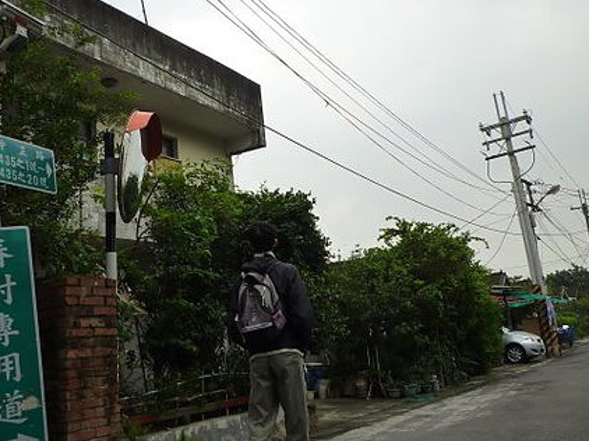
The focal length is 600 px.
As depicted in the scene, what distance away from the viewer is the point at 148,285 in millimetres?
7952

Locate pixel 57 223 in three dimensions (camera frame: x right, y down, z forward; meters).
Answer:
(-2.45, 0.04, 6.07)

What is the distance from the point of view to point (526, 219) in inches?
909

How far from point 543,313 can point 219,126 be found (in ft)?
50.9

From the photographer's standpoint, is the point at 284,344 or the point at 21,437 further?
the point at 284,344

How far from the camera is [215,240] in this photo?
9.02 meters

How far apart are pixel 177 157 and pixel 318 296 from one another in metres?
4.05

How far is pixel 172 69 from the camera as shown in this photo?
10.9 m

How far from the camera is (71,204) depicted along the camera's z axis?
665 cm

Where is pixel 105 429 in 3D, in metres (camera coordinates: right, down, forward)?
(-1.36, 1.50, 4.29)

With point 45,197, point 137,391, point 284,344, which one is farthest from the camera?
point 137,391

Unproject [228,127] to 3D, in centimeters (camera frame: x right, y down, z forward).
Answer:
(-143, -199, 1279)

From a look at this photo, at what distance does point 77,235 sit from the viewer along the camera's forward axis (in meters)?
6.41

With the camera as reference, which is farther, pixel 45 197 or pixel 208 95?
pixel 208 95

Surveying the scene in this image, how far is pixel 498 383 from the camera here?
1468 centimetres

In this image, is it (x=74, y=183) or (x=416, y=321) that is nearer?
(x=74, y=183)

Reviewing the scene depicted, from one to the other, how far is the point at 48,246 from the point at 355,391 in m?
9.67

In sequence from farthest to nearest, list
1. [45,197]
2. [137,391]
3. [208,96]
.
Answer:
[208,96], [137,391], [45,197]

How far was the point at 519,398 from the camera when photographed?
10604 millimetres

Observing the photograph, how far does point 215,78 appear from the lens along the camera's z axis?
12.1 metres

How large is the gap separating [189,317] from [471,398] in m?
6.32

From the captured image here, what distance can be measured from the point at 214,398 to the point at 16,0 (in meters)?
5.91

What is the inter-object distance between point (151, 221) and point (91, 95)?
85.8 inches
